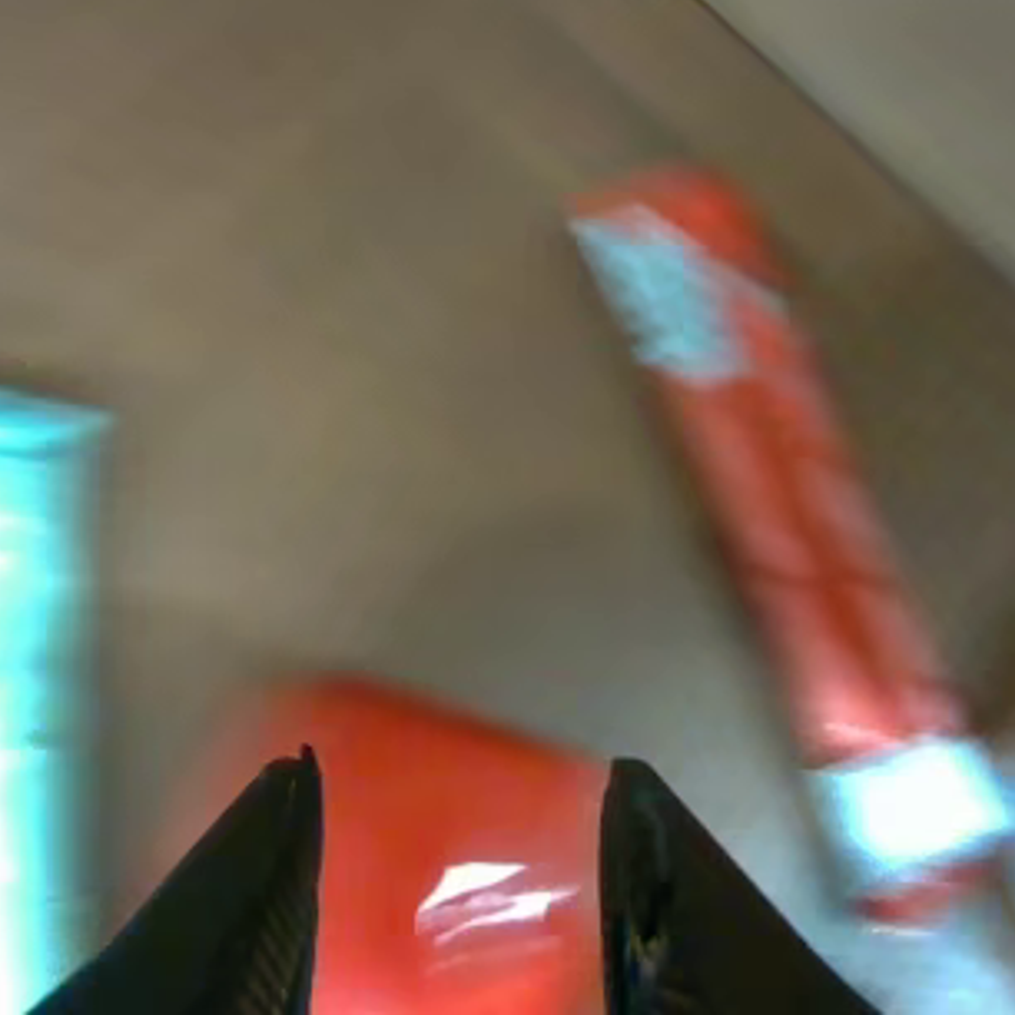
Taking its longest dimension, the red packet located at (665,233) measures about one hundred sixty-six millimetres.
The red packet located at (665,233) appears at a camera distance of two hundred thirty-nine millimetres.
